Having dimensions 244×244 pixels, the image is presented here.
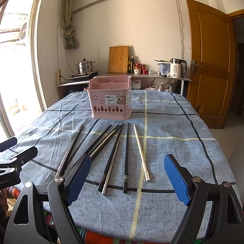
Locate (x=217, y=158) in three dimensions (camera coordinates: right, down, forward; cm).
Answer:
(23.4, 8.7, 20.3)

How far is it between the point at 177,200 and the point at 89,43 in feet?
6.93

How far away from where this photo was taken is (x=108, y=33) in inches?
56.22

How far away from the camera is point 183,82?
1192mm

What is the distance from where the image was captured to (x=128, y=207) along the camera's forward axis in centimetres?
14.9

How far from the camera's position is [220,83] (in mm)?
1108

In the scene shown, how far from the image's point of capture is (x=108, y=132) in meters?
0.34

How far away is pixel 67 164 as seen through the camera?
23.5 centimetres

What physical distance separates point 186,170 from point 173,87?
1730 mm

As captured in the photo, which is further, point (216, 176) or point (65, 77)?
point (65, 77)

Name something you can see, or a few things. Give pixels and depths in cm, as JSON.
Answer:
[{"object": "kettle", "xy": [178, 68], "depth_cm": 112.1}, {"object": "pink compartmented utensil basket", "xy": [110, 99], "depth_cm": 38.4}, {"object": "counter", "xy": [142, 75], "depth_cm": 138.8}, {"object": "wooden door", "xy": [210, 62], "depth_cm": 102.2}, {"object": "steamer pot", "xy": [85, 66], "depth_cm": 145.6}]

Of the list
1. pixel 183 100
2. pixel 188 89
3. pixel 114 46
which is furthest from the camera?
pixel 114 46

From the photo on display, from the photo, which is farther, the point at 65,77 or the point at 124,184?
the point at 65,77

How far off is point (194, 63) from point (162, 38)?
2.076ft

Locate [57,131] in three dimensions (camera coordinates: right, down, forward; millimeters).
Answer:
(-228, 32, 359)

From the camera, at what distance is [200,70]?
3.696ft

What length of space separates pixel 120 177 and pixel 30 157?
166mm

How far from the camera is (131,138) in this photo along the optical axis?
1.016 ft
